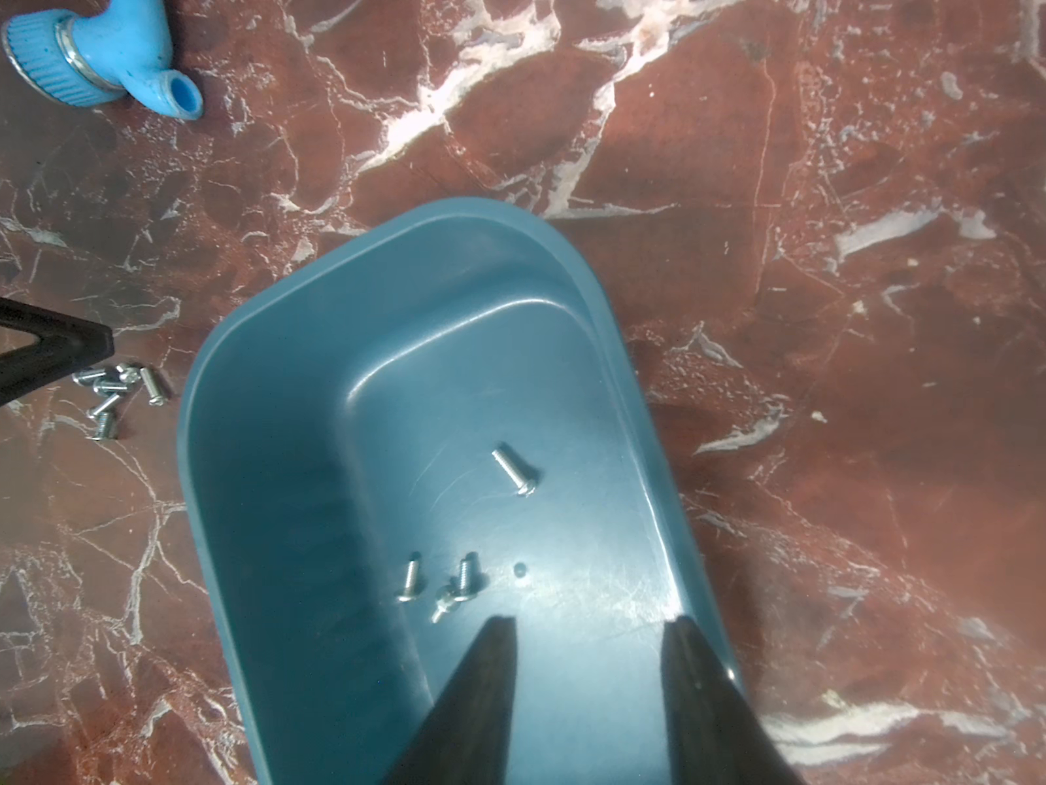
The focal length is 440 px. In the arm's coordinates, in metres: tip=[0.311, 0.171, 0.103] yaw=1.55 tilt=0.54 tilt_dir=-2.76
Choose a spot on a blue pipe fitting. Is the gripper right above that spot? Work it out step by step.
Blue pipe fitting: pixel (89, 61)
Where the gripper would land: (638, 527)
Error right in the image: about -0.276 m
Error up in the image: about 0.205 m
Image right, in the arm's axes = (cos(yaw), sin(yaw)) = (cos(1.55), sin(1.55)) = (0.021, 1.000)
Image up, in the arm's axes = (-sin(yaw), cos(yaw)) = (-1.000, 0.021)
Move = error right * image right + error up * image up = -0.276 * (0.021, 1.000) + 0.205 * (-1.000, 0.021) = (-0.211, -0.272) m
Target = tip + move = (0.311, 0.171) + (-0.211, -0.272) = (0.100, -0.101) m
Distance to move = sqrt((-0.211)^2 + (-0.272)^2) = 0.344 m
Lined up (within 0.02 m)? 0.344 >= 0.02, so no
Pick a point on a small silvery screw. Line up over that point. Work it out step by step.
Small silvery screw: pixel (520, 475)
Where the gripper would land: (638, 527)
Error right in the image: about -0.052 m
Error up in the image: about 0.018 m
Image right, in the arm's axes = (cos(yaw), sin(yaw)) = (cos(1.55), sin(1.55)) = (0.021, 1.000)
Image up, in the arm's axes = (-sin(yaw), cos(yaw)) = (-1.000, 0.021)
Move = error right * image right + error up * image up = -0.052 * (0.021, 1.000) + 0.018 * (-1.000, 0.021) = (-0.019, -0.052) m
Target = tip + move = (0.311, 0.171) + (-0.019, -0.052) = (0.292, 0.119) m
Distance to move = sqrt((-0.019)^2 + (-0.052)^2) = 0.055 m
Lined up to begin with (within 0.02 m)? 0.055 >= 0.02, so no
